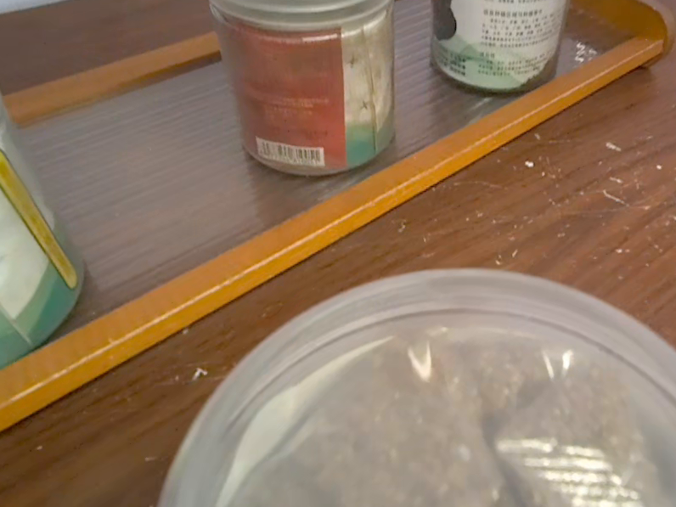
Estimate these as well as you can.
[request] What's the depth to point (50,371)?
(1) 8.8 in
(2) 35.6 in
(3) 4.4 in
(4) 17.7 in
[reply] (1)
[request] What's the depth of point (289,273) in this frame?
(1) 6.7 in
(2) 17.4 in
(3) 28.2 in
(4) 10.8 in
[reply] (4)
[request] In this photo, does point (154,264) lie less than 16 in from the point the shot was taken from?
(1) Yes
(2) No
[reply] (1)
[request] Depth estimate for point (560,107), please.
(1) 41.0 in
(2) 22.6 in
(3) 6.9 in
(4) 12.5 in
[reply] (4)
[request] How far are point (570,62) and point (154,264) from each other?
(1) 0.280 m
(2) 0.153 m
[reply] (1)
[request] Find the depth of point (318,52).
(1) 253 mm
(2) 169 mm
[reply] (1)
